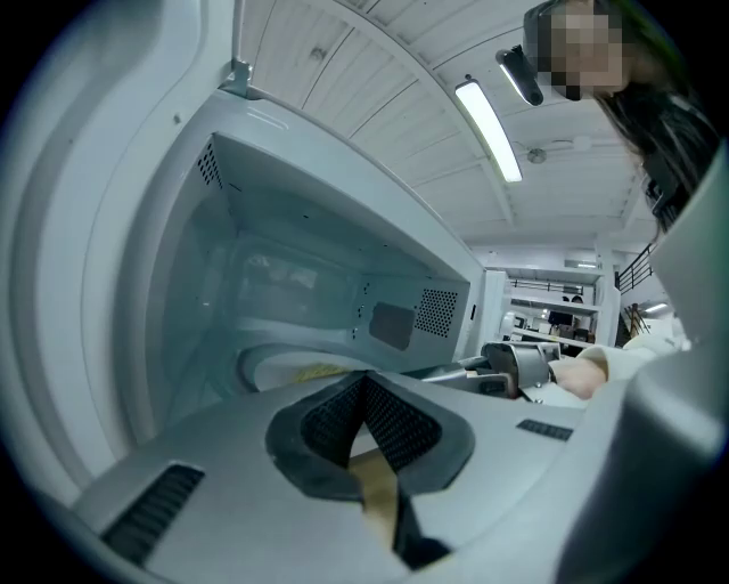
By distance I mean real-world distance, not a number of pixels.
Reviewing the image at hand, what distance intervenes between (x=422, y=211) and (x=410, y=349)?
0.680 feet

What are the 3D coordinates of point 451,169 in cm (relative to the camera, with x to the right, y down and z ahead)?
(117.1, -162.8, 189.7)

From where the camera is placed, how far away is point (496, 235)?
9.652 ft

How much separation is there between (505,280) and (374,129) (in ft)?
7.784

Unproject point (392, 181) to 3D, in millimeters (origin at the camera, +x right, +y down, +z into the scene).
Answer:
(20, -79, 112)

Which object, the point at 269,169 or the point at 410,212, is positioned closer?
the point at 269,169

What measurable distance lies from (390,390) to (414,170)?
2.833m

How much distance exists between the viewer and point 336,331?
0.409 metres

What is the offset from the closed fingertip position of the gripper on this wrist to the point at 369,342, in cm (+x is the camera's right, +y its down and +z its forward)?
(0.2, 5.6, 23.5)

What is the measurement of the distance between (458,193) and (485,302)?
288.6 cm

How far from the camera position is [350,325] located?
0.411m

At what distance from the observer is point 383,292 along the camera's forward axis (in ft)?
1.127

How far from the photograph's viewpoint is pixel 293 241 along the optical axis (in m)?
0.284

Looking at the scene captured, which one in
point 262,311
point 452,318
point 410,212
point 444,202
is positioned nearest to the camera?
point 410,212

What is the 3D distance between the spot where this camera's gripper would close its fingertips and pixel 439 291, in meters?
0.176

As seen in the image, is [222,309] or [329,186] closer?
[329,186]

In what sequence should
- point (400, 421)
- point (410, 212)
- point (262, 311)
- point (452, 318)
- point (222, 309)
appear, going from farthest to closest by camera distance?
1. point (262, 311)
2. point (222, 309)
3. point (452, 318)
4. point (410, 212)
5. point (400, 421)

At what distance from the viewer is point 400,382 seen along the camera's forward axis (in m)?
0.086

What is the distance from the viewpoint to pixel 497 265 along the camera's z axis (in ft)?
7.536

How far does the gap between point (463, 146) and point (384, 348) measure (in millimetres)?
2394

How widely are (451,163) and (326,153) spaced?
2593 mm

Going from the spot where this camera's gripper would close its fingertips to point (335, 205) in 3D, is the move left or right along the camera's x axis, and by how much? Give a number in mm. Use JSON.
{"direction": "left", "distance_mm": 28}

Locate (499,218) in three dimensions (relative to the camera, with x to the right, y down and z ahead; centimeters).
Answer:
(236.5, -125.8, 244.0)

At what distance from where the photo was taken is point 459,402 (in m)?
0.063

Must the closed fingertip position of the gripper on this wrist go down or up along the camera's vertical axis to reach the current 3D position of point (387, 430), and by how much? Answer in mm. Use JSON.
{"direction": "down", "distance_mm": 23}

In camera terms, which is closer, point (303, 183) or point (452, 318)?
point (303, 183)

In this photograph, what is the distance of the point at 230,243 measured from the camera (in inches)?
9.75
